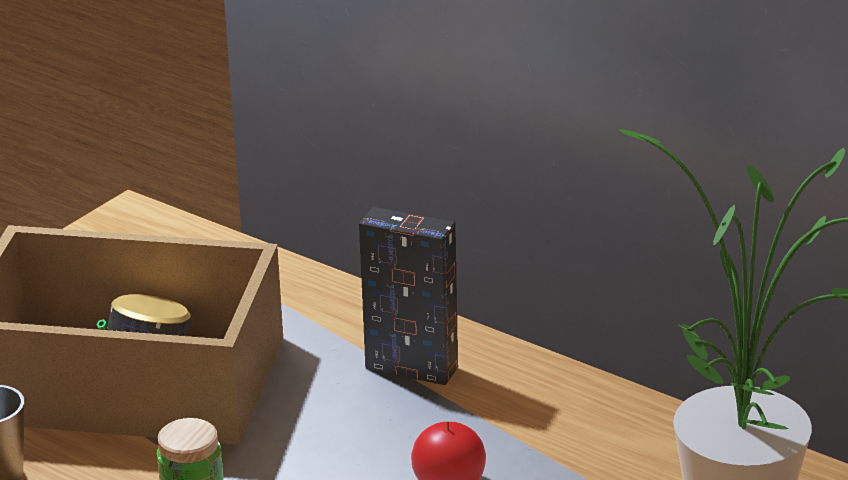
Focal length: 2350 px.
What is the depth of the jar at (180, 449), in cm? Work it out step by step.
Physical size ≈ 5.9 cm
Edges: (158, 449), (220, 449)
Size in the image = 220 − 158 = 62 px
Depth = focal length × physical size / size in the image = 2350 × 5.9 / 62 = 223.6 cm
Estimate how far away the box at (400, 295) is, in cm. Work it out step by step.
Physical size ≈ 10.0 cm
Edges: (362, 296), (456, 295)
Size in the image = √((456 − 362)² + (296 − 295)²) = 94 px
Depth = focal length × physical size / size in the image = 2350 × 10.0 / 94 = 250.0 cm
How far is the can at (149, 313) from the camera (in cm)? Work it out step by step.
Physical size ≈ 8.3 cm
Edges: (110, 311), (189, 317)
Size in the image = √((189 − 110)² + (317 − 311)²) = 79 px
Depth = focal length × physical size / size in the image = 2350 × 8.3 / 79 = 246.9 cm
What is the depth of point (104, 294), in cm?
256.3
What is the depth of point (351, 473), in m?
2.352
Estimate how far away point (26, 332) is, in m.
2.372
